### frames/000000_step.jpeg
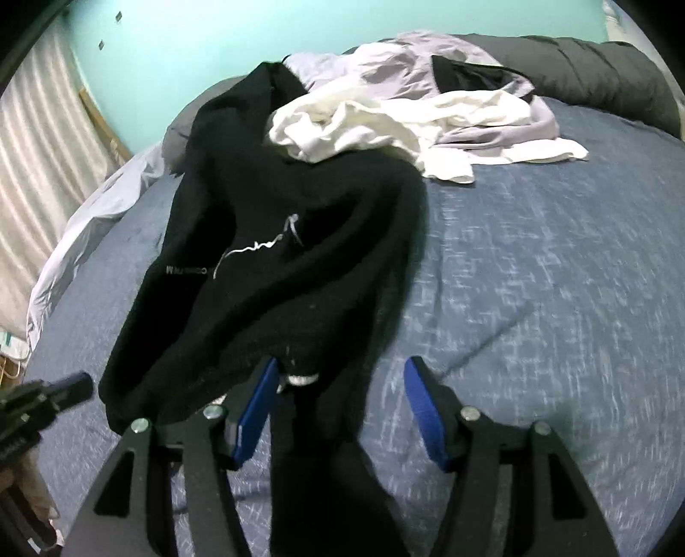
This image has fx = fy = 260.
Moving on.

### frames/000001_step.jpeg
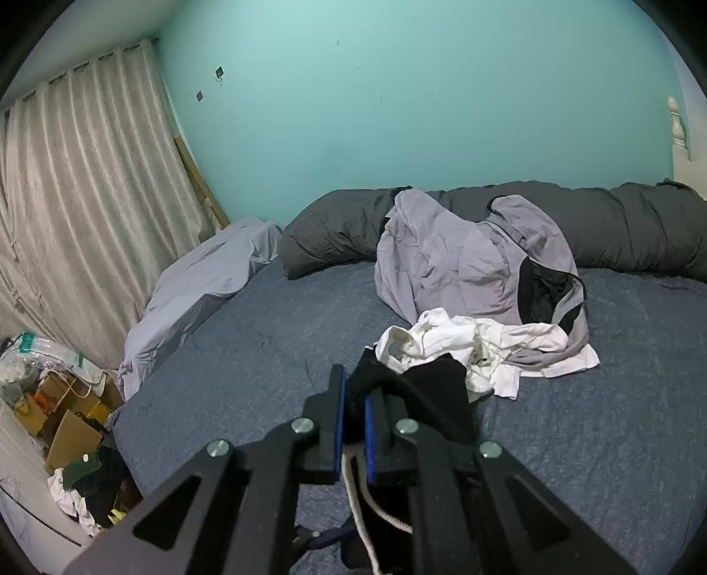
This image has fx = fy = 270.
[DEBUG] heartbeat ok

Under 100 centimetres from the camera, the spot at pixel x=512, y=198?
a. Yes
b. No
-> a. Yes
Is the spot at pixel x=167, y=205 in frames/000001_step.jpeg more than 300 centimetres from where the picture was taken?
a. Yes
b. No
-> b. No
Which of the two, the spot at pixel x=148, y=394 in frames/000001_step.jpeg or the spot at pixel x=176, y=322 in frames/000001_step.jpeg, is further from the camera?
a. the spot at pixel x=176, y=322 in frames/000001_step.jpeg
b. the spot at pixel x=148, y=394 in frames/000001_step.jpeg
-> a. the spot at pixel x=176, y=322 in frames/000001_step.jpeg
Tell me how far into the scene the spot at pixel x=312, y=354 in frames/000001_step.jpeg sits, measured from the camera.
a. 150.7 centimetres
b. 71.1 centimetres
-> b. 71.1 centimetres
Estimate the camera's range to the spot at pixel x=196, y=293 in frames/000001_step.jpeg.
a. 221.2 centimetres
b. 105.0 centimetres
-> b. 105.0 centimetres
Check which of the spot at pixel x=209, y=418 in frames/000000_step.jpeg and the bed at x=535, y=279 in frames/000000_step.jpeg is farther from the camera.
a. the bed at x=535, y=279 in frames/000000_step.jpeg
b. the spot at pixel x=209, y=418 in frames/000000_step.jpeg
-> a. the bed at x=535, y=279 in frames/000000_step.jpeg
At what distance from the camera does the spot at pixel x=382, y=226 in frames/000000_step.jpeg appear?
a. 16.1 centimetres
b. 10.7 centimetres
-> a. 16.1 centimetres
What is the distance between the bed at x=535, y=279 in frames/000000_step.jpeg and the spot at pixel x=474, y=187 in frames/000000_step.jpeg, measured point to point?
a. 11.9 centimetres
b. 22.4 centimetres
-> a. 11.9 centimetres
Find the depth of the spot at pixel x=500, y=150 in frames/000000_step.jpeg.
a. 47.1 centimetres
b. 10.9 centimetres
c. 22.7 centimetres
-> c. 22.7 centimetres
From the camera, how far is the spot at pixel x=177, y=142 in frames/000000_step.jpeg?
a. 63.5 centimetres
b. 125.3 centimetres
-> a. 63.5 centimetres
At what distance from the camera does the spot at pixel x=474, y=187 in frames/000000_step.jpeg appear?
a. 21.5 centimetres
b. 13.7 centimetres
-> a. 21.5 centimetres
